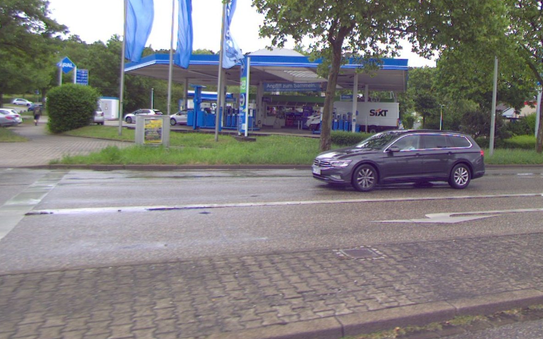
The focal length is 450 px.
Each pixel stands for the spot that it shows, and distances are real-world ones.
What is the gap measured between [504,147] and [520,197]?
14.4 metres

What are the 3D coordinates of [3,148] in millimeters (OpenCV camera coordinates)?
(-9085, -750, 16717)

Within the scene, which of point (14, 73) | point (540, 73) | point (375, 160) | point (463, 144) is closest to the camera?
point (375, 160)

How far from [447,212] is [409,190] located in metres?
2.73

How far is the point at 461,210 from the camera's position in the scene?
24.8ft

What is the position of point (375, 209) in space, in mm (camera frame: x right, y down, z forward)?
(1793, 658, 7619)

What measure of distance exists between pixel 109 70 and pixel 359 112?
42811mm

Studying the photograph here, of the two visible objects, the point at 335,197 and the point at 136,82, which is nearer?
the point at 335,197

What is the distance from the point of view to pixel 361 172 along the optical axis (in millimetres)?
10313

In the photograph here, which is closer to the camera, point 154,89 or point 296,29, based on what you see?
point 296,29

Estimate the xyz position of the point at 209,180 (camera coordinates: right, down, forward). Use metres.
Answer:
(-1.42, 0.24, 10.82)

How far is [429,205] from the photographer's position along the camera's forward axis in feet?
26.3

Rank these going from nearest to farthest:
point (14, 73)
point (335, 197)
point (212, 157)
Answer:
point (335, 197)
point (212, 157)
point (14, 73)

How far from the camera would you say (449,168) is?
1123 cm

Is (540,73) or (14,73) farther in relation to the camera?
(14,73)

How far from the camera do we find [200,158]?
50.1ft

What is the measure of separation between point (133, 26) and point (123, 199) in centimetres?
1826

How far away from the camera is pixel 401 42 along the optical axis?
20818 mm

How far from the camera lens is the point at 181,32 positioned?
77.4ft

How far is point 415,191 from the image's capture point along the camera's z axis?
9705mm

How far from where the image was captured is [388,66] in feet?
99.7

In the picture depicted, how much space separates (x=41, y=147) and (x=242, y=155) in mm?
7547

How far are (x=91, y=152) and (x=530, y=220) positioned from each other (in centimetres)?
1259
